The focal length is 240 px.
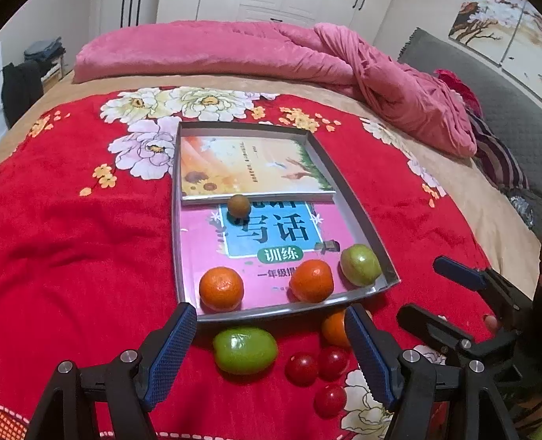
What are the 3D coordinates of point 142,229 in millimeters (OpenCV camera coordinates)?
(-136, 8, 233)

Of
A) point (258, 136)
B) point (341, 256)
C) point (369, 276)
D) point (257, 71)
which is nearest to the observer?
point (369, 276)

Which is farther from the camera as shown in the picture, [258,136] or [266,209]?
[258,136]

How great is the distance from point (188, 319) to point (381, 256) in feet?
0.767

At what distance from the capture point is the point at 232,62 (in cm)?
58.8

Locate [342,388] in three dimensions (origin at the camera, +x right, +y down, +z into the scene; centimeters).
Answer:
(6.3, 14.7, 16.9)

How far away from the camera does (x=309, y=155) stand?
0.388 m

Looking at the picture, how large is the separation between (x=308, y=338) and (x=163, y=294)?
14.1 centimetres

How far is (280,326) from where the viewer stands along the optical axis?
0.209m

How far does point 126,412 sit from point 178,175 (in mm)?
268

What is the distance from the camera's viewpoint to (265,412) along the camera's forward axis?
155 mm

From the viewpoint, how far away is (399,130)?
670 millimetres

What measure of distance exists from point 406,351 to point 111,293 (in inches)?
9.16

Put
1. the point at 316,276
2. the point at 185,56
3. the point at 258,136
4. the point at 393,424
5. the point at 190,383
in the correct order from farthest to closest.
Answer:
the point at 185,56, the point at 258,136, the point at 316,276, the point at 190,383, the point at 393,424

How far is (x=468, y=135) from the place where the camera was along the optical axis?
0.673 m

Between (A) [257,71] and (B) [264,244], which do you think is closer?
(B) [264,244]

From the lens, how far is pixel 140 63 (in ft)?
1.653

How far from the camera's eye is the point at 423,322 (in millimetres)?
113

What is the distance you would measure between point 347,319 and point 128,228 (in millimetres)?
230

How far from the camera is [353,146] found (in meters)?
0.448

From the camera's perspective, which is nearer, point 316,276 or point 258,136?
point 316,276

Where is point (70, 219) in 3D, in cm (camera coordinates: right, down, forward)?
(-22.9, -0.7, 20.9)

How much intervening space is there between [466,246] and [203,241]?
473 mm
